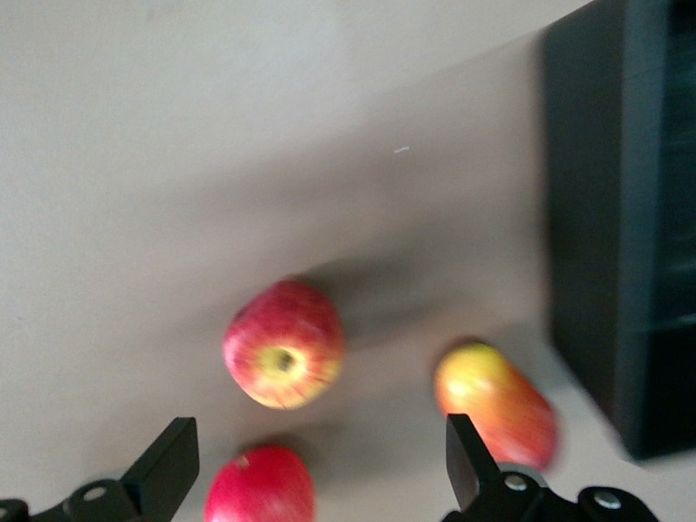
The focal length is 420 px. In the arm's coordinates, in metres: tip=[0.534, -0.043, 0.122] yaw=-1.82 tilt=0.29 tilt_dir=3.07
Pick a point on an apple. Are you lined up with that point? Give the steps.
Apple: at (284, 347)
Spot straight below the gripper: (325, 304)
Offset right in the picture ≈ -0.023 m
Offset up in the picture ≈ -0.010 m
Picture right, in the arm's axes = (cos(yaw), sin(yaw)) = (cos(-1.82), sin(-1.82)) = (-0.247, -0.969)
Picture up, in the arm's axes = (-sin(yaw), cos(yaw)) = (0.969, -0.247)
Move = offset right × picture right + offset up × picture up = -0.023 × (-0.247, -0.969) + (-0.010) × (0.969, -0.247) = (-0.004, 0.025) m
Target = tip + move = (0.534, -0.043) + (-0.004, 0.025) = (0.530, -0.018) m
Distance to move = √((-0.004)² + 0.025²) = 0.025 m
Lined up (within 0.02 m)? 0.025 ≥ 0.02, so no
